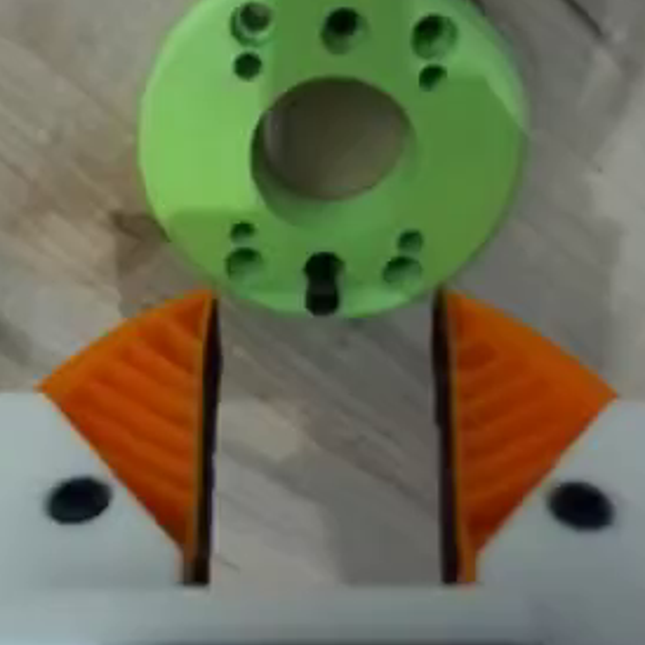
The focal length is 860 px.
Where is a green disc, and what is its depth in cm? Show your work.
Position in the image: (330, 17)
Endpoints: (156, 62), (508, 203)
Size in the image = sqrt((508 - 156)**2 + (203 - 62)**2) = 379 px
Physical size ~ 8.6 cm
Distance from the camera = focal length * physical size / size in the image = 860 * 8.6 / 379 = 19.5 cm
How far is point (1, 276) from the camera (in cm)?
23.2
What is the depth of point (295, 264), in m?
0.208
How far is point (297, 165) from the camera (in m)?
0.214
